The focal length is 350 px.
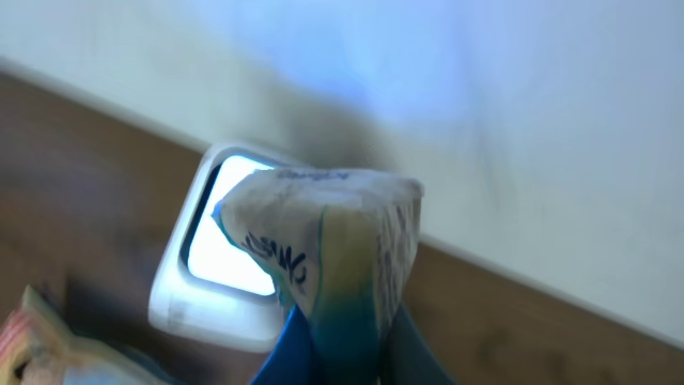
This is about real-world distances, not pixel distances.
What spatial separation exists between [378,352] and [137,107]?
0.301 m

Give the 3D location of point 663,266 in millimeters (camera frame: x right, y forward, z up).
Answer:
(292, 310, -68)

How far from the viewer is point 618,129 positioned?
0.712 feet

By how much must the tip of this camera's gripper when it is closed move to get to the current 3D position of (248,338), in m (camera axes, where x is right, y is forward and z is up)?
(-0.057, 0.124, -0.058)

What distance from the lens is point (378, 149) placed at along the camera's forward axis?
26.0 cm

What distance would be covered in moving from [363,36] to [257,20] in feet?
0.211

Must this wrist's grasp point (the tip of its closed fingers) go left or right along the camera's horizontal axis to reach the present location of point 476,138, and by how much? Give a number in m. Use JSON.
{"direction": "right", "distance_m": 0.094}

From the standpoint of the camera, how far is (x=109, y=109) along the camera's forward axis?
31.7 centimetres

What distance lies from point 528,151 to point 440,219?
10.2 cm

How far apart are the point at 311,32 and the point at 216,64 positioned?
0.072 metres

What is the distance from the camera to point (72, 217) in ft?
0.884

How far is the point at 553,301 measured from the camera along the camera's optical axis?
407 mm

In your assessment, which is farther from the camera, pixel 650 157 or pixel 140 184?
pixel 140 184

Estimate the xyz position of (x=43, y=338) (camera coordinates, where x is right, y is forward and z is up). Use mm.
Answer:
(-173, 201, -86)

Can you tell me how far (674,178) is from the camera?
238 mm

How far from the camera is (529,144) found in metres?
0.236

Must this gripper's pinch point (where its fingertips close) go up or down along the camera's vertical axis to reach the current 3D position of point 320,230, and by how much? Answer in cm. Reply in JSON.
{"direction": "up", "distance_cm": 2.7}

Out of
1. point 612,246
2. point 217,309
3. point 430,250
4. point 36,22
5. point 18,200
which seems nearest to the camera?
point 217,309

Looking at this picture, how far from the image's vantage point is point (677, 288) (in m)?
0.331

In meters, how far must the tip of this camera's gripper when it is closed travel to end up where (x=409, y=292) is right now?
0.269

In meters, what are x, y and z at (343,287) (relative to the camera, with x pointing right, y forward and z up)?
(0.001, 0.069, -0.019)

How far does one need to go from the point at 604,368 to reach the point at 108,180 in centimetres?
54.6

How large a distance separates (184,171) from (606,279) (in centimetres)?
42.6

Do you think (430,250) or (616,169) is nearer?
(616,169)

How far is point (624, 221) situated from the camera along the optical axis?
27.7 cm

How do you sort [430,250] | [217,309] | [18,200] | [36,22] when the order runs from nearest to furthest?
[217,309] → [36,22] → [18,200] → [430,250]
